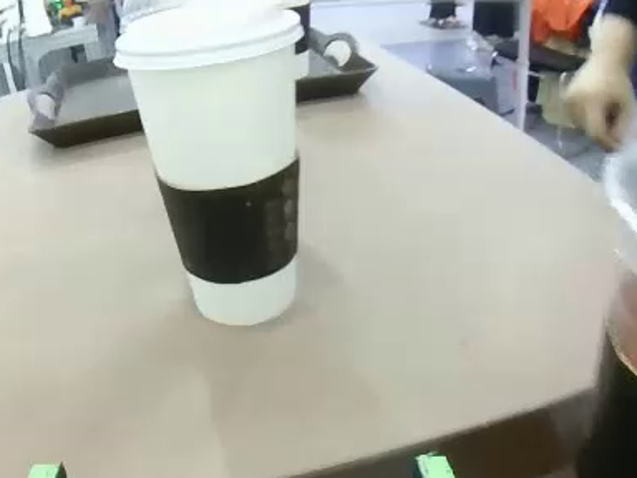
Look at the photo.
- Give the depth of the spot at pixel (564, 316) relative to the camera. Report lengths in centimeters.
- 32.8 cm
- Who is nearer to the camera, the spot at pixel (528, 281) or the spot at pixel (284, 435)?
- the spot at pixel (284, 435)
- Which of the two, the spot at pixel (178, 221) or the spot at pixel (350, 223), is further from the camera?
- the spot at pixel (350, 223)
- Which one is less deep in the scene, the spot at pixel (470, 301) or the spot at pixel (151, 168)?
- the spot at pixel (470, 301)
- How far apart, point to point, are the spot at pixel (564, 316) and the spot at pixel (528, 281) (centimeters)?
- 3.8 cm
